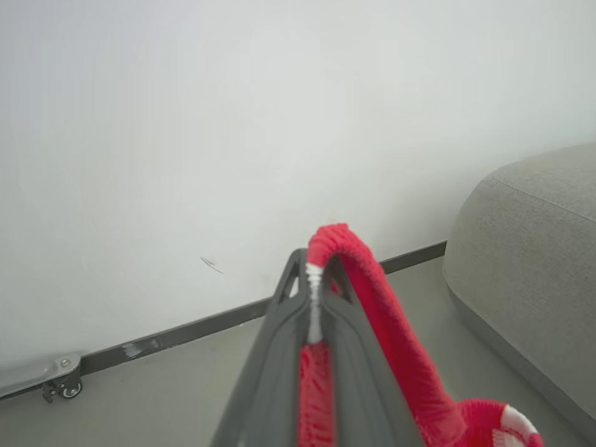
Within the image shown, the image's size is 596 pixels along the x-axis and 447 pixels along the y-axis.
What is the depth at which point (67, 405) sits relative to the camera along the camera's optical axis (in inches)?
22.61

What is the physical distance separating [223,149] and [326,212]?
0.813 feet

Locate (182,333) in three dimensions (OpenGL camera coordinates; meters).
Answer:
(-0.255, -0.246, -0.674)

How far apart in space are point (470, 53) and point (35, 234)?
85.3 cm

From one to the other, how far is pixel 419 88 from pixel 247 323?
0.63 meters

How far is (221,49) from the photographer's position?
46.8 cm

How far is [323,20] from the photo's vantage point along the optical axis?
1.593 ft

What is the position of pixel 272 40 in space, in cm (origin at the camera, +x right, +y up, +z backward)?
(-3.8, 28.6, -48.1)

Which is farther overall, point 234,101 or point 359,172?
point 359,172

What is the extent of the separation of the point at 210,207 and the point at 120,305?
27.0 cm

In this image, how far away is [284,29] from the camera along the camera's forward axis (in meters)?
0.48

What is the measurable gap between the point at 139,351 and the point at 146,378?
0.219ft

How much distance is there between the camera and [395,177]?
2.191 feet

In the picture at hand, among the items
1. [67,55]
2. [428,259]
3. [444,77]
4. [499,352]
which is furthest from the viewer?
[428,259]

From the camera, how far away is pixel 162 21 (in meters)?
0.43

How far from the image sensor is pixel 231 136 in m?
0.53

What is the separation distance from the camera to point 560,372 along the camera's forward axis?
0.36 m

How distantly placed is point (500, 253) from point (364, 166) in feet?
1.01

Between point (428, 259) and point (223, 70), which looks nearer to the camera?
point (223, 70)

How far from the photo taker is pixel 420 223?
759mm

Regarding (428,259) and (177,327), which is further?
(428,259)

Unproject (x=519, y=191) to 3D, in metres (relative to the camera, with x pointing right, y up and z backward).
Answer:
(0.326, 0.048, -0.415)

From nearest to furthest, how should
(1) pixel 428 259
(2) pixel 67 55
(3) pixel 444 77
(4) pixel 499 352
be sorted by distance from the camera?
(2) pixel 67 55 → (4) pixel 499 352 → (3) pixel 444 77 → (1) pixel 428 259
